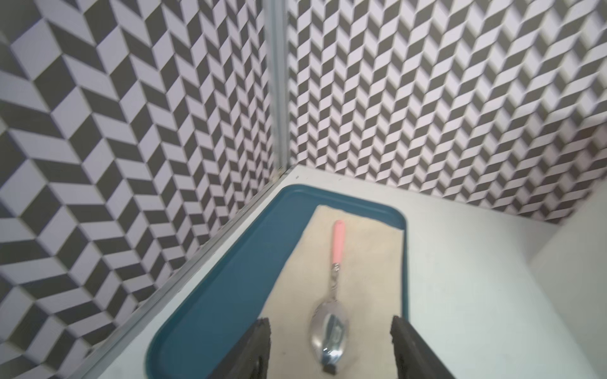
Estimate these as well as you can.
The estimated depth of the tray at x=213, y=295 from the camera is 25.9 cm.
The range from the camera to the spoon at x=335, y=282 is 24.8 cm.
From where the picture was taken, the cloth at x=367, y=262 is about 27.2 cm away.
